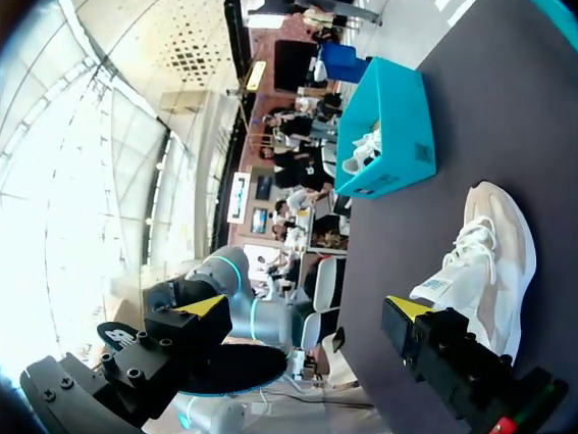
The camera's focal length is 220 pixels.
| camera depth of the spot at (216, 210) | 23.2 feet |
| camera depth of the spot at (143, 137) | 14.8 feet |
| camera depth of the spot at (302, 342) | 5.4 feet |
